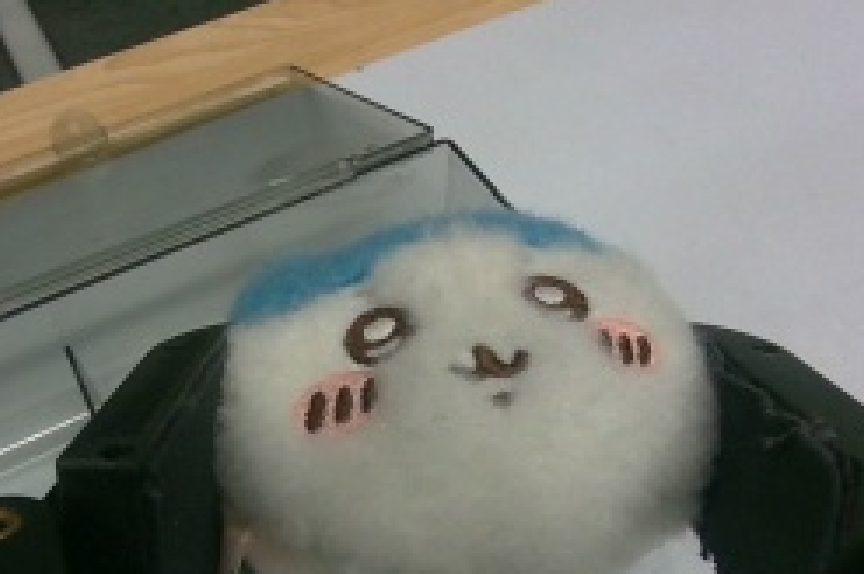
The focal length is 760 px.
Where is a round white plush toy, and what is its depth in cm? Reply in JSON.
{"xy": [466, 414], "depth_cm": 7.0}
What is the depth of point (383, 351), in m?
0.074
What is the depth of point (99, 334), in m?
0.217
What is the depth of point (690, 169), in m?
0.278
